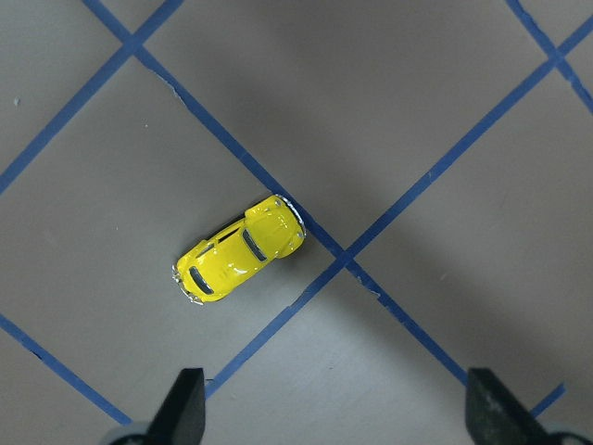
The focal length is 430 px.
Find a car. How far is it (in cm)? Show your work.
Location: (269, 232)
Edges: (181, 288), (297, 212)
Size in pixels = sqrt((297 - 181)^2 + (288 - 212)^2) = 139 px
Actual size ≈ 11.4 cm
Depth = focal length * actual size / size in pixels = 430 * 11.4 / 139 = 35.3 cm
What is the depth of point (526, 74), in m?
0.35
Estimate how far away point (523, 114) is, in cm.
36.0
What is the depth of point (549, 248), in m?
0.38
